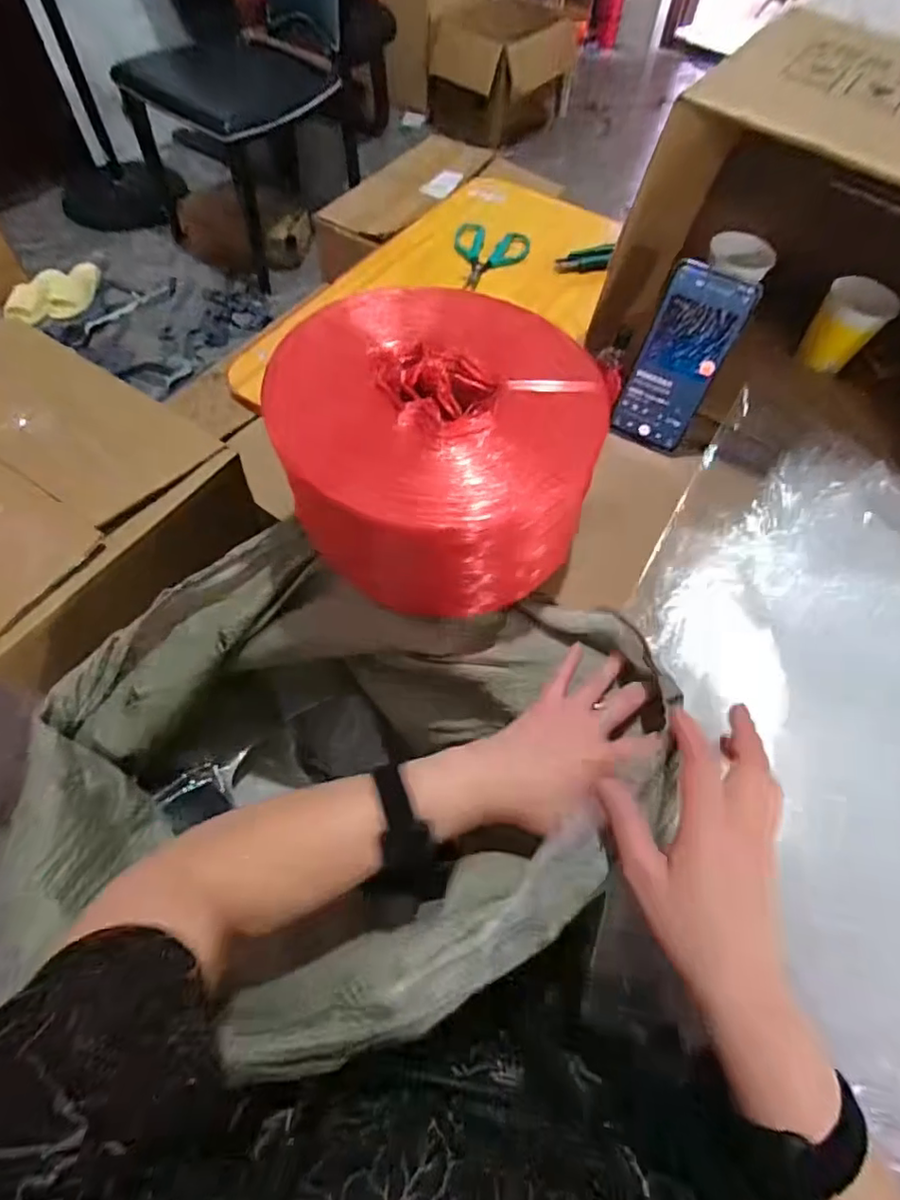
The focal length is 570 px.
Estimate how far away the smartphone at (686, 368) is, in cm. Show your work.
Edge pixels: (722, 270), (646, 446)
True size parallel to the image plane ≈ 18.1 cm
Size in the image = √((722 − 646)² + (446 − 270)²) = 192 px
Distance from the camera = focal length × true size ÷ size in the image = 570 × 18.1 ÷ 192 = 53.7 cm
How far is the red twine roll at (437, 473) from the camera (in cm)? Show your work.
Edge pixels: (261, 416), (611, 416)
True size parallel to the image plane ≈ 30.4 cm
Size in the image = 611 − 261 = 350 px
Distance from the camera = focal length × true size ÷ size in the image = 570 × 30.4 ÷ 350 = 49.5 cm
